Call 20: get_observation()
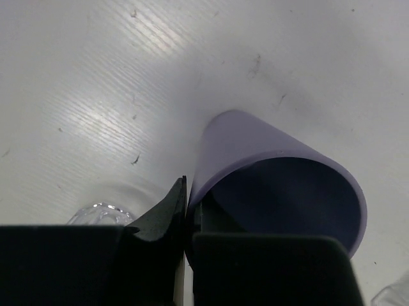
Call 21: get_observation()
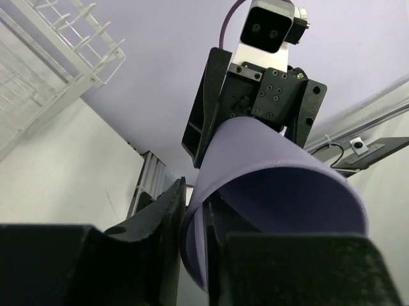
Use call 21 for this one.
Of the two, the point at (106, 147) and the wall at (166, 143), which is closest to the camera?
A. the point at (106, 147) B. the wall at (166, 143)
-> A
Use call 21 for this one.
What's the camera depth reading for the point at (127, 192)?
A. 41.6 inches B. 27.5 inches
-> B
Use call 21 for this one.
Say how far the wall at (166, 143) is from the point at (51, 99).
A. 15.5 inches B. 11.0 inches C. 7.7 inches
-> A
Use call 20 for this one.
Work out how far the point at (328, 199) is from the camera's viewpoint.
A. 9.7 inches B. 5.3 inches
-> B
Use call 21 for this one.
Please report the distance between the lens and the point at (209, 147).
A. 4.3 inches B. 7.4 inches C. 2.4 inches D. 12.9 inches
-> B
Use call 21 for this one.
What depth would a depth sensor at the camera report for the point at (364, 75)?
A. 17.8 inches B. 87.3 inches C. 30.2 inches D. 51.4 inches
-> C
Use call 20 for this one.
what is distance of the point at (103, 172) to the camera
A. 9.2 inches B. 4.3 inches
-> A
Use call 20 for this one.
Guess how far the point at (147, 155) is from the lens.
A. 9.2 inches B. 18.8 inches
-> A
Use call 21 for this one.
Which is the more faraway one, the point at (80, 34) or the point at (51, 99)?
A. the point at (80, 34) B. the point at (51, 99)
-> A
